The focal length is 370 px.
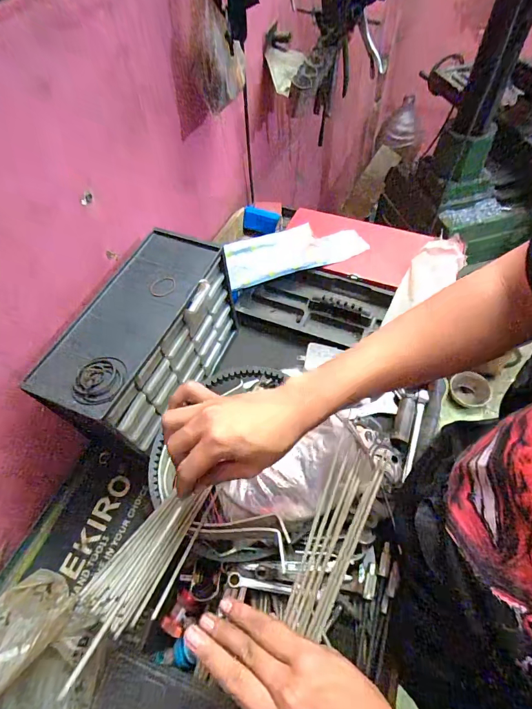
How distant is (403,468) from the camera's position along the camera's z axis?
560 millimetres

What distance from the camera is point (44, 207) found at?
1.505ft

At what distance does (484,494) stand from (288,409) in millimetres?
179

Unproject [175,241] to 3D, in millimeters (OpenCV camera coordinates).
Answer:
(-135, -170, 552)

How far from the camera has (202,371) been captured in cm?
62.5

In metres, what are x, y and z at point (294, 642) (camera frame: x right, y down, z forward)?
(0.022, 0.229, 0.292)

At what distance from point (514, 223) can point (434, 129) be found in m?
0.894

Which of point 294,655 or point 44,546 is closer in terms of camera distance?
point 294,655

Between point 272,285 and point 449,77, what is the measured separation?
1224 millimetres

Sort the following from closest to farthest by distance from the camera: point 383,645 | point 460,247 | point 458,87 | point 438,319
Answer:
point 438,319, point 383,645, point 460,247, point 458,87

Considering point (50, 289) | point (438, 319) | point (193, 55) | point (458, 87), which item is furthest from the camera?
point (458, 87)

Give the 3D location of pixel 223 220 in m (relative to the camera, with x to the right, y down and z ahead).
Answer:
(-0.099, -0.308, 0.843)

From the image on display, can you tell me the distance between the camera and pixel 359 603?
0.459 metres

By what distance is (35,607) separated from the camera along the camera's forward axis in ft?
1.400

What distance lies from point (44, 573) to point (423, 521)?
0.470m

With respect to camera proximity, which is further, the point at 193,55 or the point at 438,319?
the point at 193,55

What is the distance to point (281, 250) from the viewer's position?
0.747 m

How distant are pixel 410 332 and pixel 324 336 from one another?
1.038 ft

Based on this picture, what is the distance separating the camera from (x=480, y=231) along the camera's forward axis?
1.156m

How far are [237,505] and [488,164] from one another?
1.195 m

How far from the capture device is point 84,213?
0.513 m

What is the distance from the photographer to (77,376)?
0.430 meters
